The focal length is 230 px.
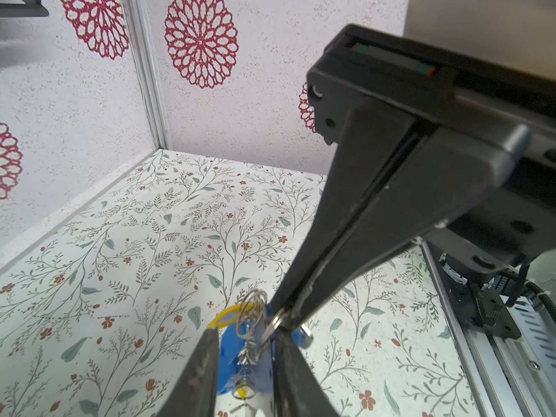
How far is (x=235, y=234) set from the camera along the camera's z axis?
464mm

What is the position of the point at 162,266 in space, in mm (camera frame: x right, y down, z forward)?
(-205, 95, 388)

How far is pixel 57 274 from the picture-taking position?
1.146 ft

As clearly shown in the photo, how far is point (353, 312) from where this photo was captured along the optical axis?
371mm

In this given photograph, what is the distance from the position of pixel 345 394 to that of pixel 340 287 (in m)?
0.281

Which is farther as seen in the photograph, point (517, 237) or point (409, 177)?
point (517, 237)

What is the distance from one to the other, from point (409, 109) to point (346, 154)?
0.87 inches

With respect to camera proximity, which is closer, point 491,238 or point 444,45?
point 444,45

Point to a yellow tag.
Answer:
(225, 316)

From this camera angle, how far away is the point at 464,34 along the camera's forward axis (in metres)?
0.079

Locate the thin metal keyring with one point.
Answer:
(273, 323)

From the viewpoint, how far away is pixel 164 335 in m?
0.307

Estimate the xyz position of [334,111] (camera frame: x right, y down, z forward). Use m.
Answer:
(0.024, -0.040, 0.107)

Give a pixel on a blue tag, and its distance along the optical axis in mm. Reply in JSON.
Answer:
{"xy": [228, 353], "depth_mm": 78}

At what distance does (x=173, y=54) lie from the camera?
0.609 meters

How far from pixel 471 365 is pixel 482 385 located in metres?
0.020

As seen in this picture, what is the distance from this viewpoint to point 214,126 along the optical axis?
710mm

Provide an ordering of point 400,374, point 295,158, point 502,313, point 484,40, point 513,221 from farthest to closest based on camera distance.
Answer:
1. point 295,158
2. point 502,313
3. point 400,374
4. point 513,221
5. point 484,40

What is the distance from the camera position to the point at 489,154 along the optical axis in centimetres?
7.2

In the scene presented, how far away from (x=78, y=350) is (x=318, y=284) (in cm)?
37.0
